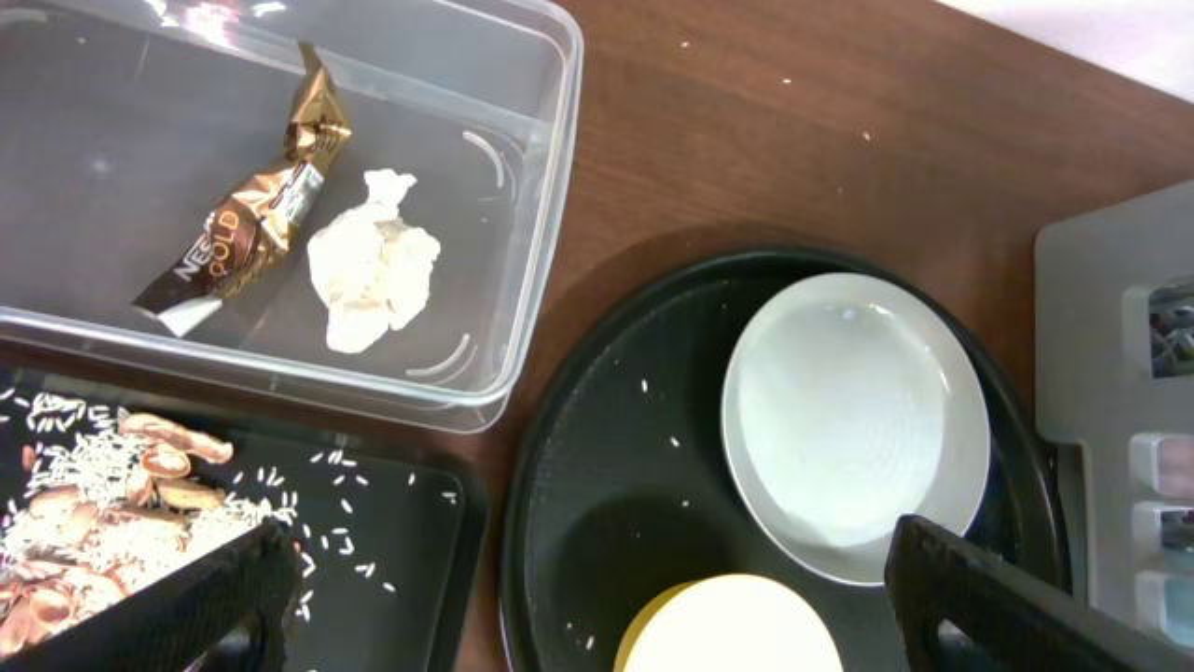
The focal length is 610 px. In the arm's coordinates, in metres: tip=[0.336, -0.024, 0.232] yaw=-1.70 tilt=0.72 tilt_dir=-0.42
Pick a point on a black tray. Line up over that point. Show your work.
Black tray: at (627, 519)
Where the gripper would land: (484, 499)
Offset right in the image: about 0.080 m
Offset up in the image: about -0.011 m
Image right, in the arm's axes = (cos(yaw), sin(yaw)) = (cos(-1.70), sin(-1.70)) = (-0.129, -0.992)
Image up, in the arm's axes = (-sin(yaw), cos(yaw)) = (0.992, -0.129)
Move = offset right * image right + offset up * image up = 0.080 * (-0.129, -0.992) + (-0.011) * (0.992, -0.129) = (-0.021, -0.078) m
Target = tip + move = (0.336, -0.024) + (-0.021, -0.078) = (0.315, -0.102) m
Length of the move = sqrt((-0.021)^2 + (-0.078)^2) = 0.081 m
Already lined up (within 0.02 m)? 0.081 >= 0.02, so no
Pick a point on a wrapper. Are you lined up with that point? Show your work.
Wrapper: at (254, 221)
Where the gripper would land: (484, 499)
Offset right in the image: about -0.119 m
Offset up in the image: about 0.133 m
Image right, in the arm's axes = (cos(yaw), sin(yaw)) = (cos(-1.70), sin(-1.70)) = (-0.129, -0.992)
Image up, in the arm's axes = (-sin(yaw), cos(yaw)) = (0.992, -0.129)
Move = offset right * image right + offset up * image up = -0.119 * (-0.129, -0.992) + 0.133 * (0.992, -0.129) = (0.147, 0.101) m
Target = tip + move = (0.336, -0.024) + (0.147, 0.101) = (0.483, 0.077) m
Length of the move = sqrt(0.147^2 + 0.101^2) = 0.178 m
Lined up (within 0.02 m)? 0.178 >= 0.02, so no
